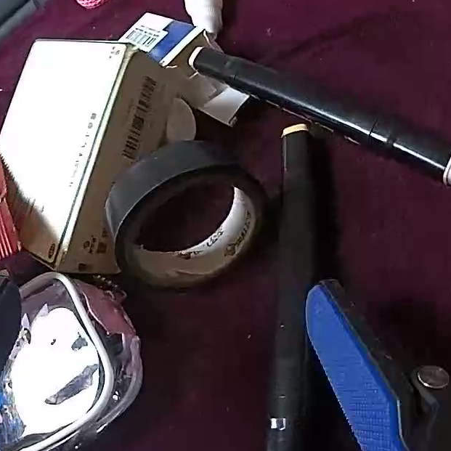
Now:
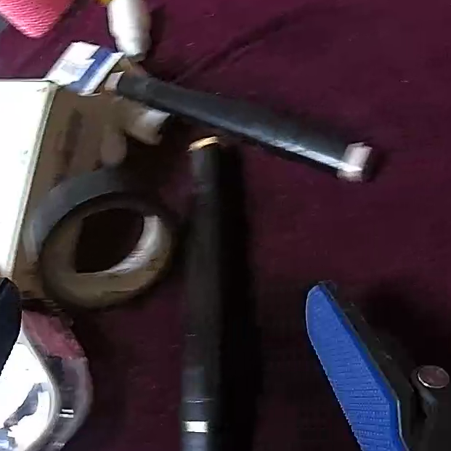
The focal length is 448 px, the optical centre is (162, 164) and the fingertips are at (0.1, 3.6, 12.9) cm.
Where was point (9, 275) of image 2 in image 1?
[62, 246]
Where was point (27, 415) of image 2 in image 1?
[72, 394]
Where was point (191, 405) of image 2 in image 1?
[278, 400]
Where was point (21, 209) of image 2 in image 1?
[85, 173]
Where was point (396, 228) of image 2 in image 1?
out of view
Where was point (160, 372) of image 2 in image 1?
[229, 360]
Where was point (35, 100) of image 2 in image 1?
[108, 63]
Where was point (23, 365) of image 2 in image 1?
[71, 344]
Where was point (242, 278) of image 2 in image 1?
[328, 271]
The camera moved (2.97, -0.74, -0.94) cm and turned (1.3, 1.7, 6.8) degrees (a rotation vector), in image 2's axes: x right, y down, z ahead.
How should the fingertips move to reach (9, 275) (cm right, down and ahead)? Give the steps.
Same point in image 1: (62, 246)
Lens distortion: too large to triangulate
Depth by eye ≈ 18.8 cm
Right of the camera ≈ -6.8 cm
Down from the camera ≈ 5.0 cm
Offset = (right, down, depth) − fingertips = (-6.8, 5.0, 18.8) − (0.1, 3.6, 12.9) = (-6.9, 1.4, 5.9) cm
Would closing now pinch that exact spot? no
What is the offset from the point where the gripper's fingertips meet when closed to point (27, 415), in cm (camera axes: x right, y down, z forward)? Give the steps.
Same point in image 1: (72, 394)
Lens distortion: too large to triangulate
Depth by eye ≈ 14.7 cm
Right of the camera ≈ -5.2 cm
Down from the camera ≈ 9.6 cm
Offset = (right, down, depth) − fingertips = (-5.2, 9.6, 14.7) − (0.1, 3.6, 12.9) = (-5.3, 6.0, 1.8) cm
Would closing now pinch that exact spot? no
